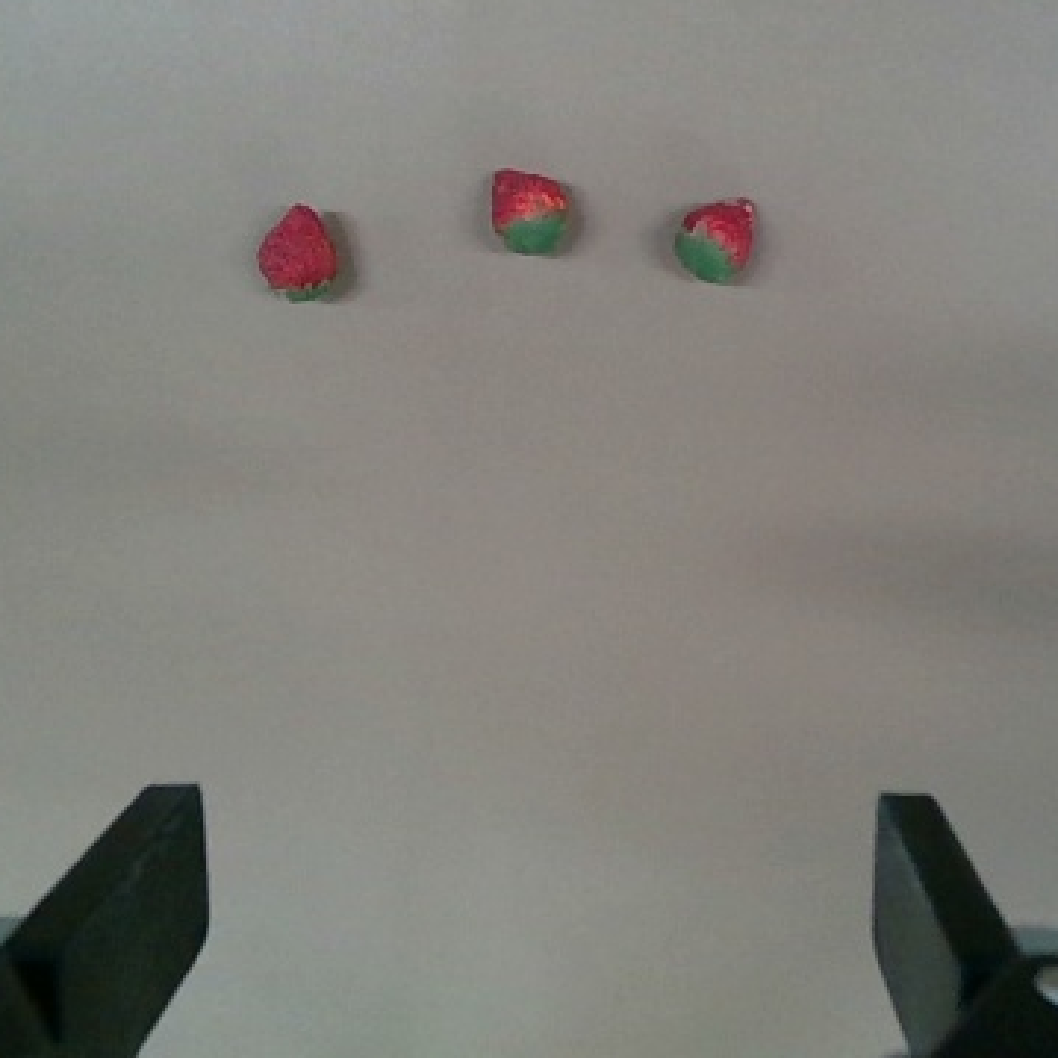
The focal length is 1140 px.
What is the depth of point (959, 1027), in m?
0.101
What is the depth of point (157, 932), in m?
0.135
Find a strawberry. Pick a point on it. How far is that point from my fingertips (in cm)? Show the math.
Where the fingertips would meet: at (551, 817), depth ~ 16.4 cm
Strawberry: at (296, 251), depth ~ 46.1 cm
Forward = object depth - fingertip depth = 46.1 - 16.4 = 29.7 cm
Right of the fingertips ~ -12.3 cm
Down from the fingertips ~ -12.1 cm
Total distance = sqrt(forward**2 + right**2 + down**2) = sqrt(29.7**2 + (-12.3)**2 + (-12.1)**2) = 34.3 cm
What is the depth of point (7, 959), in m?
0.114
